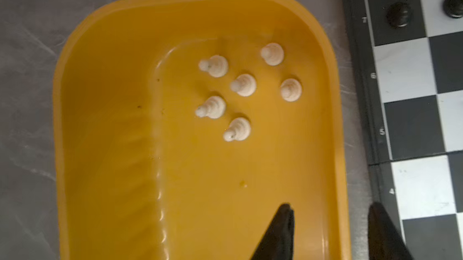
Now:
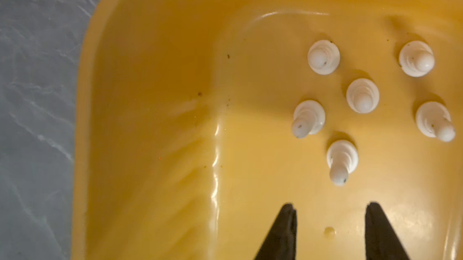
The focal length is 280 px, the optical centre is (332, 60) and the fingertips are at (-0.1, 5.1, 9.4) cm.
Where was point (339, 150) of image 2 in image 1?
[236, 123]
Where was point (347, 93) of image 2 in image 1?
[234, 85]
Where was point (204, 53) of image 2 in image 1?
[138, 79]
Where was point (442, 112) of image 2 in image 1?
[293, 84]
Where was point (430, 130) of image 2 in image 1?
[289, 96]
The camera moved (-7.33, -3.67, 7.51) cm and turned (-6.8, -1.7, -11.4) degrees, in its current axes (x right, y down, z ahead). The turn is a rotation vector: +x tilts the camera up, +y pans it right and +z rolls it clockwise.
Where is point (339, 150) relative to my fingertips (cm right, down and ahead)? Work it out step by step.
In image 1: (236, 123)
Lens distortion: small
Without the rotation = (236, 123) rotated by (6.8, 1.7, 11.4) degrees = (240, 70)
Parallax in x = 240 - 339 = -99 px
Pixels from centre = 240 - 332 = -92 px
Depth = (focal length · move right - pixels from centre · move ahead) / parallax = (280 · (-7.33) - (-92) · 7.51) / (-99) = (-2052.4 - (-690.92)) / (-99) = -1361.48 / (-99) = 13.8 cm
Right of the camera ≈ 0.3 cm
Down from the camera ≈ 4.1 cm
From the fingertips = (right, down, depth) - fingertips = (0.3, 4.1, 13.8) - (-0.1, 5.1, 9.4) = (0.4, -1.0, 4.4) cm
Between the fingers? no
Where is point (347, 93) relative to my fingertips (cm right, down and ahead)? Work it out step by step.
In image 1: (234, 85)
Lens distortion: small
Without the rotation = (234, 85) rotated by (6.8, 1.7, 11.4) degrees = (243, 33)
Parallax in x = 243 - 347 = -104 px
Pixels from centre = 243 - 332 = -89 px
Depth = (focal length · move right - pixels from centre · move ahead) / parallax = (280 · (-7.33) - (-89) · 7.51) / (-104) = (-2052.4 - (-668.39)) / (-104) = -1384.01 / (-104) = 13.3 cm
Right of the camera = (x - centre x) · depth / focal length = (347 - 332) · 13.3 / 280 = 0.7 cm
Down from the camera = (y - centre y) · depth / focal length = (93 - 60) · 13.3 / 280 = 1.6 cm
From the fingertips = (right, down, depth) - fingertips = (0.7, 1.6, 13.3) - (-0.1, 5.1, 9.4) = (0.8, -3.5, 3.9) cm
Between the fingers? no
